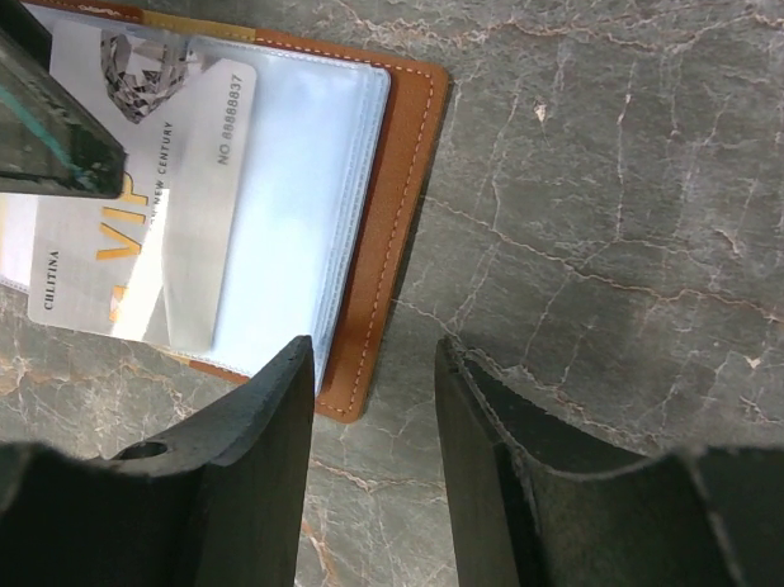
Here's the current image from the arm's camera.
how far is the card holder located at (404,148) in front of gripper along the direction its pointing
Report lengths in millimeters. ~42 millimeters
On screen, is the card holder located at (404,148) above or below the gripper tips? above
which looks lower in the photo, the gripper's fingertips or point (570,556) point (570,556)
